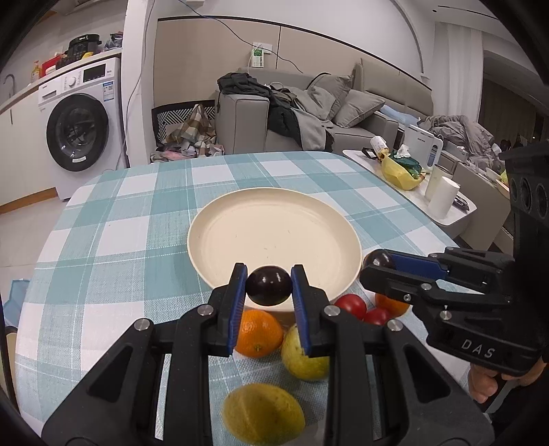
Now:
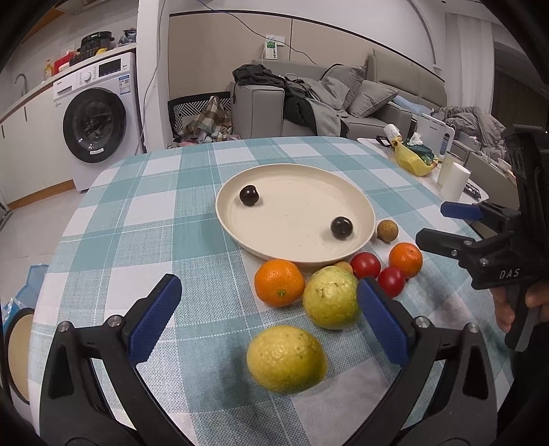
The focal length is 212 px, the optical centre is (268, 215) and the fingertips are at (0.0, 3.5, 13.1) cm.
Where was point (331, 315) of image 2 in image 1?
[311, 372]
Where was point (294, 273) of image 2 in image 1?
[271, 327]
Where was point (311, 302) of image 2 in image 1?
[290, 358]
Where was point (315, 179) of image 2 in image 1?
[297, 205]
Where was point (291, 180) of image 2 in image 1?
[270, 205]
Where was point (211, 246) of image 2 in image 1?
[184, 284]
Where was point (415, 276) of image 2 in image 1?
[402, 314]
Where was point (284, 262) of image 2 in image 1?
[260, 314]
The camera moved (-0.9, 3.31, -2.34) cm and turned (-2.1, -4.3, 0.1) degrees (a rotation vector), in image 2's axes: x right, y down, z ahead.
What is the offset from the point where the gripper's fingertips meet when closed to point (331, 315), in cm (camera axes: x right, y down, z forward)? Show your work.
In image 1: (311, 372)
Lens distortion: too large to triangulate
Depth ≈ 14.8 cm
Right of the camera ≈ 4.9 cm
Down from the camera ≈ 7.8 cm
Offset = (right, down, depth) - fingertips = (4.9, 7.8, 14.8) - (0.0, 3.5, 13.1) = (4.9, 4.3, 1.7) cm
Would the fingertips close on that exact spot? no
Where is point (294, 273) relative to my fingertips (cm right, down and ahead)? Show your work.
In image 1: (271, 327)
Lens distortion: too large to triangulate
Depth ≈ 18.0 cm
Right of the camera ≈ 2.2 cm
Down from the camera ≈ 5.1 cm
Offset = (right, down, depth) - fingertips = (2.2, 5.1, 18.0) - (0.0, 3.5, 13.1) = (2.2, 1.6, 4.9) cm
Would the fingertips close on that exact spot? no
